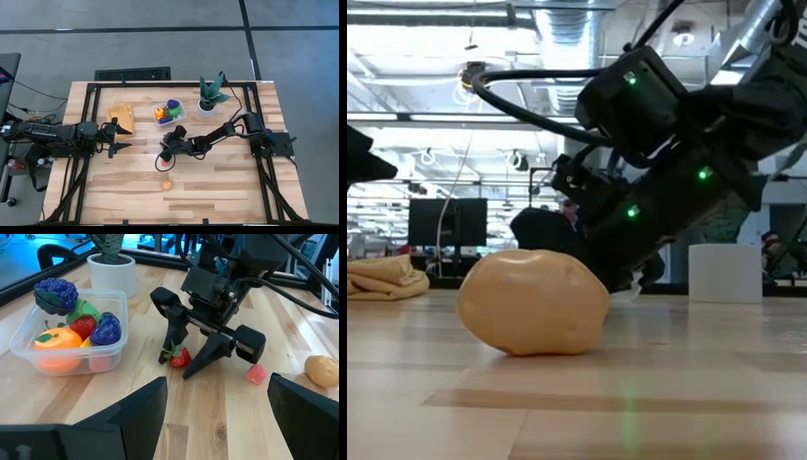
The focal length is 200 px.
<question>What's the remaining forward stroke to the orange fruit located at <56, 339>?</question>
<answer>132 millimetres</answer>
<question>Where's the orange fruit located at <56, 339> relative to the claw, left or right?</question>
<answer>left</answer>
